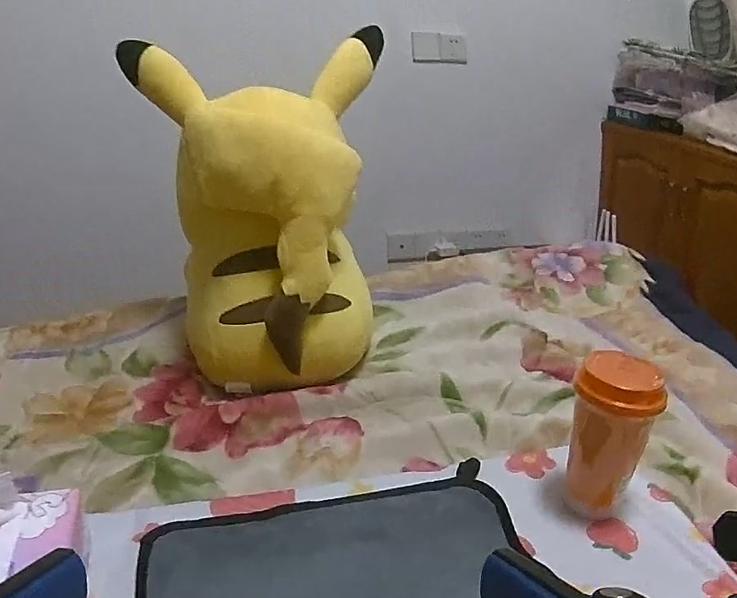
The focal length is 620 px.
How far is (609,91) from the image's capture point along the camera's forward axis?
1.840m

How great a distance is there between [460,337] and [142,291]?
108.9 centimetres

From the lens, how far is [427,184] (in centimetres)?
179.3

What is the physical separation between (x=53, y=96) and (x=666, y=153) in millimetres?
1667

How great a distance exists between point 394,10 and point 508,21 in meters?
0.354

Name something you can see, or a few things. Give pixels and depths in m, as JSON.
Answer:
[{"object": "pale flowered cloth", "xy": [646, 543], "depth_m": 0.454}, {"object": "yellow plush toy", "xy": [273, 213], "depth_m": 0.644}, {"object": "pink tissue box", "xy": [9, 534], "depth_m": 0.355}, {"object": "orange lidded cup", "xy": [612, 436], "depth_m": 0.451}, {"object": "grey towel", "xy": [324, 584], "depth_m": 0.399}]

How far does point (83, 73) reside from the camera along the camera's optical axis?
1.387 m

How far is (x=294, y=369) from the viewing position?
2.259 ft

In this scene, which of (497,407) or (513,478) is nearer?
(513,478)

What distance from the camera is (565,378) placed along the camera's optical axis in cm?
75.5

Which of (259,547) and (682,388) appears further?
(682,388)

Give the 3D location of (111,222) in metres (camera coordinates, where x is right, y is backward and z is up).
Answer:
(-0.677, -1.539, 0.225)

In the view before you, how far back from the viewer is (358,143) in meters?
1.691

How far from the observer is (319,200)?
642mm

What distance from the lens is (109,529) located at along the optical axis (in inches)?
18.01

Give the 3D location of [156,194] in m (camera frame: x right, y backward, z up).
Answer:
(-0.552, -1.556, 0.293)

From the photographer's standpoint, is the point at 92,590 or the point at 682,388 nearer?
the point at 92,590

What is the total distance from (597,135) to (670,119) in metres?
0.325
